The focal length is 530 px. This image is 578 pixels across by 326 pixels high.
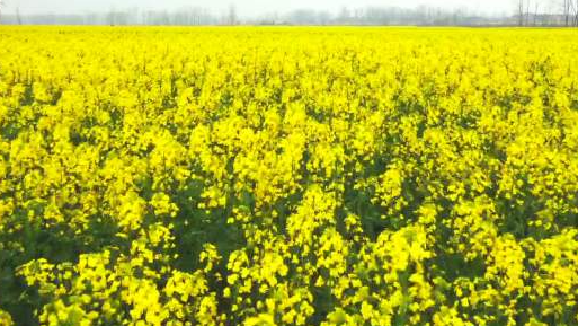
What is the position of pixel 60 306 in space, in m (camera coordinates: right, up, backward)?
(-1.55, -0.97, -3.63)

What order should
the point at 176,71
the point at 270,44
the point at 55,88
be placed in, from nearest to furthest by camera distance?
the point at 55,88, the point at 176,71, the point at 270,44

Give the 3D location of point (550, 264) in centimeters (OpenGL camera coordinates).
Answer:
(211, -82, -426)

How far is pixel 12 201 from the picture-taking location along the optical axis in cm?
614

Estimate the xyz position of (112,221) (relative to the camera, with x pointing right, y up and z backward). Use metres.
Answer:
(-2.07, -0.69, -6.28)

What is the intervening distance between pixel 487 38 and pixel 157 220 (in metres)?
29.1

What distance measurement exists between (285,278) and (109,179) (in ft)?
8.73

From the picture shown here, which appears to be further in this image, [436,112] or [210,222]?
[436,112]

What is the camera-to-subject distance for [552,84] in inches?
608

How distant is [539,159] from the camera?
6976 millimetres

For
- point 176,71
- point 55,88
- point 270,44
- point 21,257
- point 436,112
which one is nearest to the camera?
point 21,257

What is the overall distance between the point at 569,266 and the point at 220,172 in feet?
13.8

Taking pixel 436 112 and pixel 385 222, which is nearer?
pixel 385 222

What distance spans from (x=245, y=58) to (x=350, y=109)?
10.0 meters

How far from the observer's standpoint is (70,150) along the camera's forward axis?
6.84 m

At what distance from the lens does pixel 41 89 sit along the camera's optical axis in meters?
11.1

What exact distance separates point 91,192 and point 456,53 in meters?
16.9

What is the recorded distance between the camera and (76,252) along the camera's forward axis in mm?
6129

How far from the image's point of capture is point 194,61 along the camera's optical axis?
18.8 meters

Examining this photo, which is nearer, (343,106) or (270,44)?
(343,106)

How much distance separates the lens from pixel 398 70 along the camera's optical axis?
17198mm

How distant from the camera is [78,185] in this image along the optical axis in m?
6.57

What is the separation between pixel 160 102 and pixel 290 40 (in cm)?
1950
